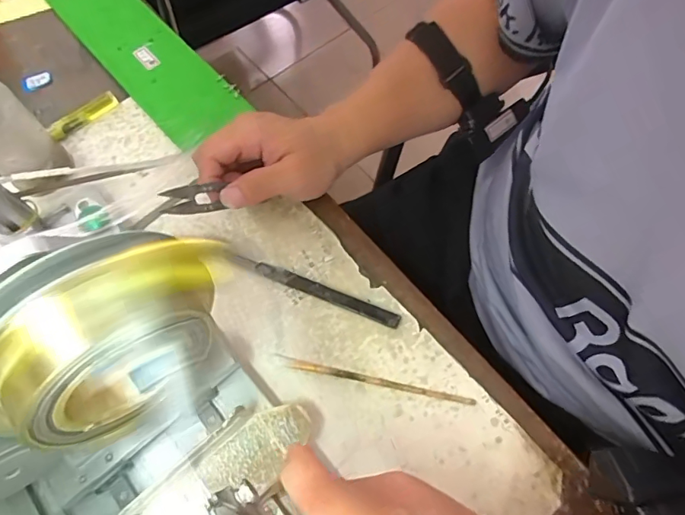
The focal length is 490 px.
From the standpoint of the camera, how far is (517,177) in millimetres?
392

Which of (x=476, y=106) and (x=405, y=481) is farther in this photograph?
(x=476, y=106)

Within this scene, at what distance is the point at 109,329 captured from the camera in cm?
20.2

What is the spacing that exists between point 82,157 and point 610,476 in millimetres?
514

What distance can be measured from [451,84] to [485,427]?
285mm

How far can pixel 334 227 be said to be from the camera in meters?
0.43

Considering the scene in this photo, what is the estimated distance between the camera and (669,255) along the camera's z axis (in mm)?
273

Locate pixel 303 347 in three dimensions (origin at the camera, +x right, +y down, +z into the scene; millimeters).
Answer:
(-31, 71, 390)

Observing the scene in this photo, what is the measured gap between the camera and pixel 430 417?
0.36 meters

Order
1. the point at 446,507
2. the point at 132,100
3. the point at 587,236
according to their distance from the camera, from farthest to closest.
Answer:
the point at 132,100 → the point at 587,236 → the point at 446,507

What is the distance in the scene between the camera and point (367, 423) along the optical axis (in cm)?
36.2

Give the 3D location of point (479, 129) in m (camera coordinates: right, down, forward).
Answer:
(0.126, -0.117, 0.450)

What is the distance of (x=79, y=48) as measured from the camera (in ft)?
1.77

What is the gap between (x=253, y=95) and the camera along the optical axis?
4.408 ft

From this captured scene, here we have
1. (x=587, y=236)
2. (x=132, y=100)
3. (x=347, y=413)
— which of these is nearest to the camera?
(x=587, y=236)

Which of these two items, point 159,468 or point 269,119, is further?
point 269,119

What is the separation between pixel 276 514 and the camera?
0.31 metres

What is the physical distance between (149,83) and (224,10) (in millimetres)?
500

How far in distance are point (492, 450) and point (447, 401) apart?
0.04m

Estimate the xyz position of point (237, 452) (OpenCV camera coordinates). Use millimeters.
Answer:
(-73, 134, 338)

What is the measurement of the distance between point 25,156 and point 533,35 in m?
0.44

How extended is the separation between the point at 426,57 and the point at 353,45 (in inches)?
42.07

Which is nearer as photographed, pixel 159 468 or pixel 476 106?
pixel 159 468
